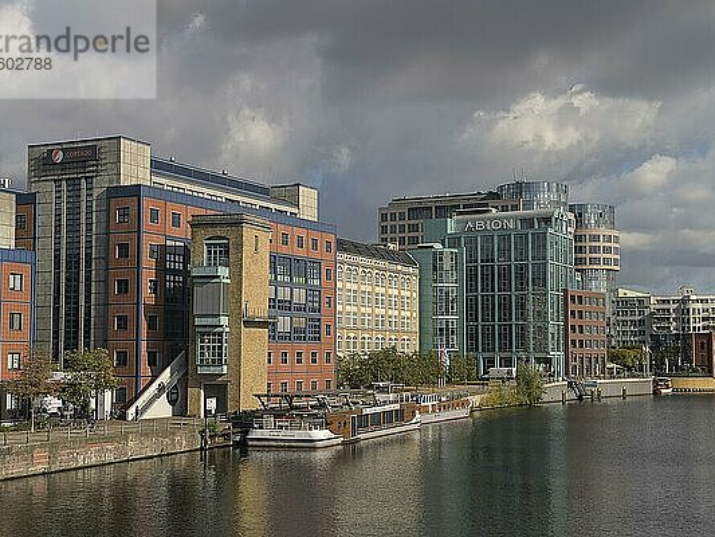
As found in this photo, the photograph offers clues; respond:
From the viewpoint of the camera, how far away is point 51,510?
65.1 meters

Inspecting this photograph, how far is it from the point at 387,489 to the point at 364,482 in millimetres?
3205

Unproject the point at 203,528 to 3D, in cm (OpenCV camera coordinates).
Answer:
(-855, 1439, 6181)

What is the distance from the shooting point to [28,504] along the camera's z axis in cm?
6693

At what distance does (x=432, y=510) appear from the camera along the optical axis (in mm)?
67752

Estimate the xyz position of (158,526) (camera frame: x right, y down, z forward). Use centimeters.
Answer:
(-1101, 1432, 6184)

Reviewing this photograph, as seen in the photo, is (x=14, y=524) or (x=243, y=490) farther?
(x=243, y=490)

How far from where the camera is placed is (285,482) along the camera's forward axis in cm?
7837

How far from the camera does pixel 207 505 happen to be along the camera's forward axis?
2699 inches

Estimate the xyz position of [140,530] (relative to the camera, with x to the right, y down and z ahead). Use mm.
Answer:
(-11858, 14312, 60836)

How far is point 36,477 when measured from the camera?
77.7 m

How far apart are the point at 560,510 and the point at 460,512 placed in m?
6.28

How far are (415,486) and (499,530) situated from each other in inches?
628

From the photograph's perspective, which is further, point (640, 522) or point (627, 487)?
point (627, 487)

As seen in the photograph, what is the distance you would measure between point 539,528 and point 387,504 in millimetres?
11202

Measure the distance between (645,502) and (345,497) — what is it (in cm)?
1939

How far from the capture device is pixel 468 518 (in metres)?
65.3

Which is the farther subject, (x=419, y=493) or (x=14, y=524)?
(x=419, y=493)

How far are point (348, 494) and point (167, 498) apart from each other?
11.8 metres

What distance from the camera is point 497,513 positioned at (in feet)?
220

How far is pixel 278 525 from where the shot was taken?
62.8 metres
